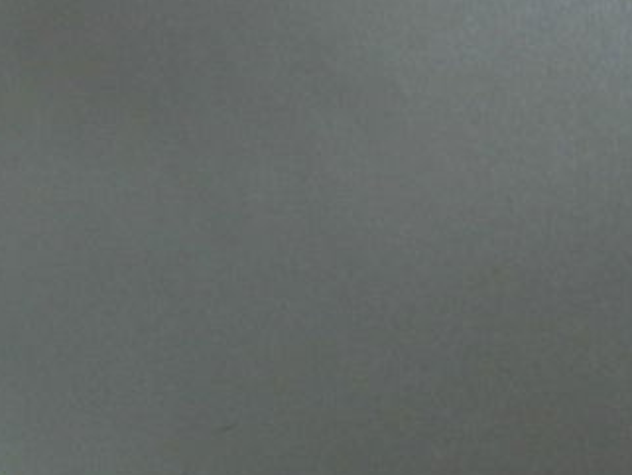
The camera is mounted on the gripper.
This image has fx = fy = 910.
### Distance of point (560,339) from the lens? [cm] Number only.
23.6

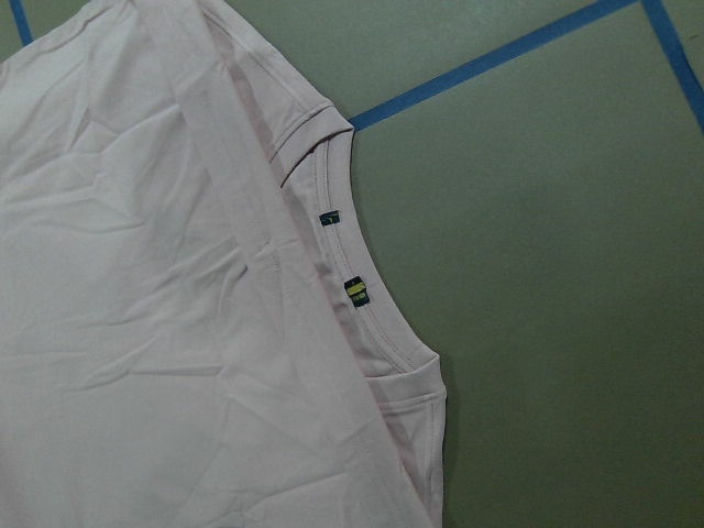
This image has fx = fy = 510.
### Distance of point (178,481) from the lens? [cm] Number only.
34.7

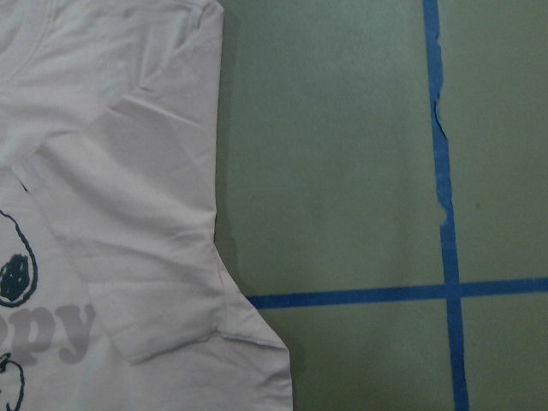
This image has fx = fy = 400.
### Distance of point (240,105) from the lens? [cm] Number only.
28.6

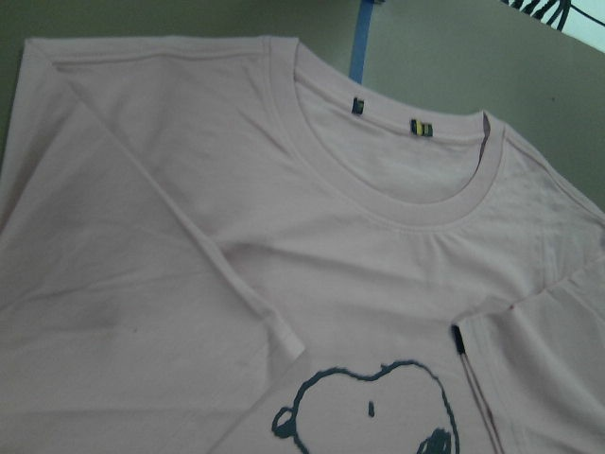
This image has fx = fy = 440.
### Distance of point (150,182) from the lens? [cm] Number only.
23.9

